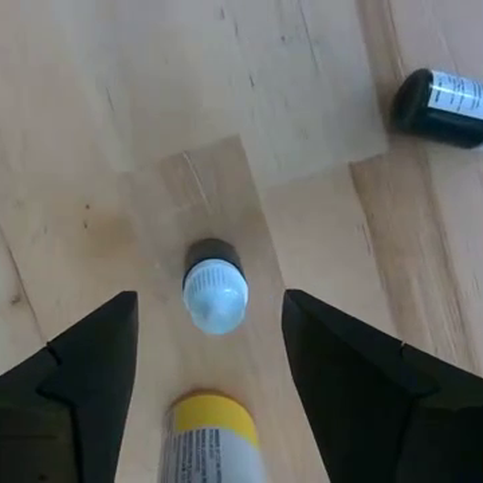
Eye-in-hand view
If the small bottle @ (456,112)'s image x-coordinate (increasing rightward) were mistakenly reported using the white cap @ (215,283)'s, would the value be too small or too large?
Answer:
too small
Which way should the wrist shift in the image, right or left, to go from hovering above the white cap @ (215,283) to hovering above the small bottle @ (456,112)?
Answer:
right
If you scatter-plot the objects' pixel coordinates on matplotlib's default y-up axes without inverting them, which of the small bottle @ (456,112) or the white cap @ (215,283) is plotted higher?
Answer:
the white cap
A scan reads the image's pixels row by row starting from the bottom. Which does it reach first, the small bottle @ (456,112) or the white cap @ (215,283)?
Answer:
the white cap
